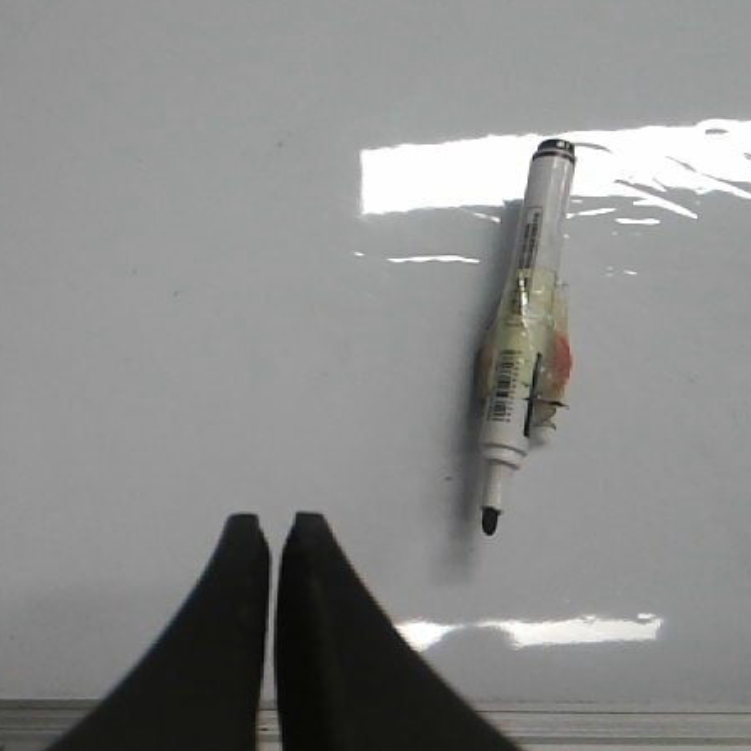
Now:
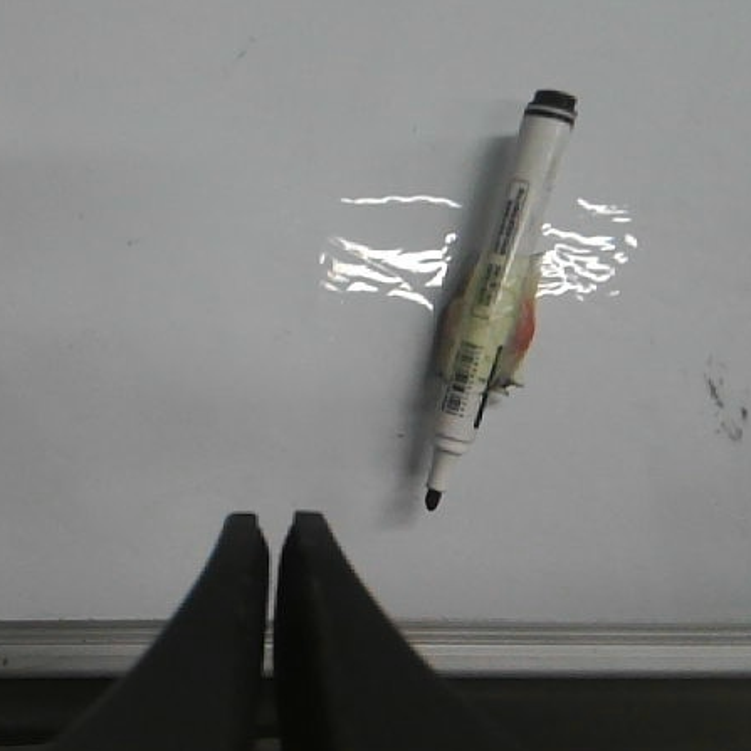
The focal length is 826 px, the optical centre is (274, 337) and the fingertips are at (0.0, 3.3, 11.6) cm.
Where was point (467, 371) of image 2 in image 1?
[508, 376]
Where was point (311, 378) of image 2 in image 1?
[351, 418]
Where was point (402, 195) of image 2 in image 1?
[429, 254]
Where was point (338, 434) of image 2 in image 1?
[382, 476]
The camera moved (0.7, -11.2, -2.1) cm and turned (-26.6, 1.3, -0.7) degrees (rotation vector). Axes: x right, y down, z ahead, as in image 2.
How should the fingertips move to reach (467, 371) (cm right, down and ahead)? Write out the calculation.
Same point in image 1: (508, 376)
Lens distortion: small
Corrected for the turn = (508, 376) rotated by (26.6, -1.3, 0.7) degrees = (510, -25)
Parallax in y = -25 - 371 = -396 px
Pixels from centre = -25 - 337 = -362 px
Depth = (focal length * move down - pixels from centre * move ahead) / parallax = (826 * (-11.2) - (-362) * (-2.1)) / (-396) = (-9251.2 - 760.2) / (-396) = -10011.4 / (-396) = 25.3 cm
Right of the camera = (x - centre x) * depth / focal length = (467 - 274) * 25.3 / 826 = 5.9 cm
Down from the camera = (y - centre y) * depth / focal length = (371 - 337) * 25.3 / 826 = 1.0 cm
From the fingertips = (right, down, depth) - fingertips = (5.9, 1.0, 25.3) - (0.0, 3.3, 11.6) = (5.9, -2.3, 13.7) cm
Between the fingers? no
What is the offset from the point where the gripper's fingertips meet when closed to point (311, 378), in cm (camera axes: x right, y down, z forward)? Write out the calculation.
Same point in image 1: (351, 418)
Lens distortion: small
Corrected for the turn = (351, 418) rotated by (26.6, -1.3, 0.7) degrees = (338, 21)
Parallax in y = 21 - 378 = -357 px
Pixels from centre = 21 - 337 = -316 px
Depth = (focal length * move down - pixels from centre * move ahead) / parallax = (826 * (-11.2) - (-316) * (-2.1)) / (-357) = (-9251.2 - 663.6) / (-357) = -9914.8 / (-357) = 27.8 cm
Right of the camera = (x - centre x) * depth / focal length = (311 - 274) * 27.8 / 826 = 1.2 cm
Down from the camera = (y - centre y) * depth / focal length = (378 - 337) * 27.8 / 826 = 1.4 cm
From the fingertips = (right, down, depth) - fingertips = (1.2, 1.4, 27.8) - (0.0, 3.3, 11.6) = (1.2, -1.9, 16.2) cm
Between the fingers? no
